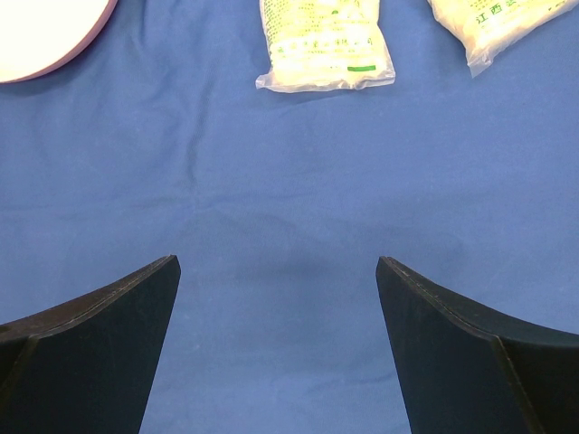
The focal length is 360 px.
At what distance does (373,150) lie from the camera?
0.779 feet

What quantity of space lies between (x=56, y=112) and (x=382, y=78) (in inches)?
9.51

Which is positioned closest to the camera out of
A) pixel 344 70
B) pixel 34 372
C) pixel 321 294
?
pixel 34 372

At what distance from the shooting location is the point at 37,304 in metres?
0.28

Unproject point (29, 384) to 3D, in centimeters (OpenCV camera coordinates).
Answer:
(-4.9, 3.1, 6.6)

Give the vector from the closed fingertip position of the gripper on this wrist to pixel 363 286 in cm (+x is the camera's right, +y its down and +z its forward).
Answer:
(5.5, 2.5, 9.1)

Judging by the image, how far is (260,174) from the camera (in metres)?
0.25

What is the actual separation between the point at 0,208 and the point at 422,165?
32.1cm

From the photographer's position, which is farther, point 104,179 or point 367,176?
point 104,179

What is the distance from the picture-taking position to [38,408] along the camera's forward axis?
6.9cm

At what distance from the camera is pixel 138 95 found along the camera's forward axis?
25.9 cm

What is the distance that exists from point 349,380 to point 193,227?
0.15m

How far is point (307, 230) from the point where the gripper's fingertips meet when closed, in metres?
0.10

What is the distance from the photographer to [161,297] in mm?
131

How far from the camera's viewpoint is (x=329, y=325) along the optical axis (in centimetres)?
24.4

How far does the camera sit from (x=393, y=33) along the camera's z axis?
9.20 inches

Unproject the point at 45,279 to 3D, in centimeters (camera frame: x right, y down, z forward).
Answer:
(-19.2, 4.6, 27.3)

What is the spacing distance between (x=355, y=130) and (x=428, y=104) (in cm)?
5.0

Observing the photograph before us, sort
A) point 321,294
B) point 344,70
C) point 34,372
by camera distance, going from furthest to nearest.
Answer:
point 321,294
point 344,70
point 34,372

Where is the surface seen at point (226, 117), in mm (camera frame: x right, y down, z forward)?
(-46, -73, 251)

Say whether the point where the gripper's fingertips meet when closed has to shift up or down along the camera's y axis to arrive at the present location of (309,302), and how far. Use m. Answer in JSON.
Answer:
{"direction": "down", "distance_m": 0.037}

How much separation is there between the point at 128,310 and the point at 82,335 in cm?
2.3

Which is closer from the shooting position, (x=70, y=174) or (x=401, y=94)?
(x=401, y=94)

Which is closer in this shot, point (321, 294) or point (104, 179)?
point (321, 294)

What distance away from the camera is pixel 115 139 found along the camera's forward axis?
26.2 cm

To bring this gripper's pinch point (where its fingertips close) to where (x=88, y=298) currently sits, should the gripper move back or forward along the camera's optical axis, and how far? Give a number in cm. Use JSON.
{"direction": "back", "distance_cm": 5.2}
